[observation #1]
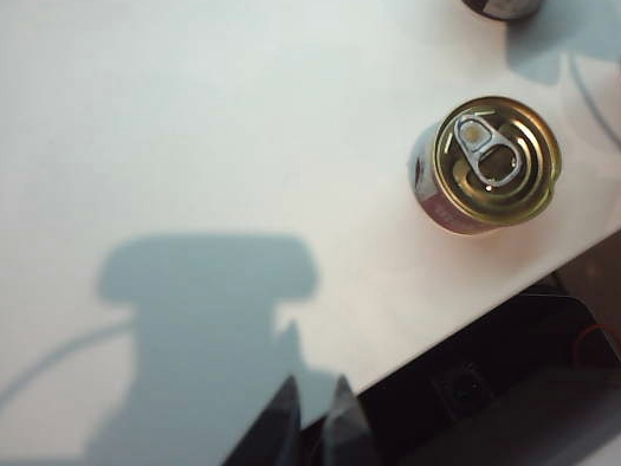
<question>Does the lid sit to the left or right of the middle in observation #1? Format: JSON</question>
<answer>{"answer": "right"}</answer>
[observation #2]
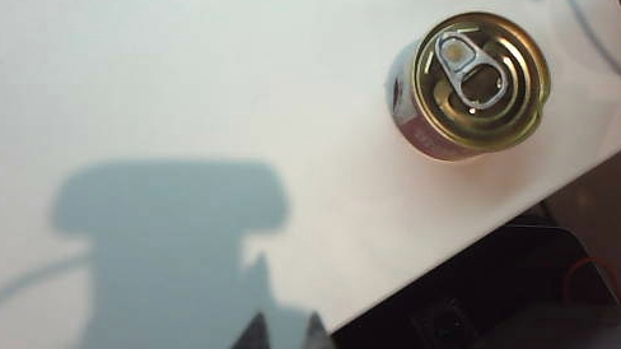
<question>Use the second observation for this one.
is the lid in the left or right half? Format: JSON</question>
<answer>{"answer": "right"}</answer>
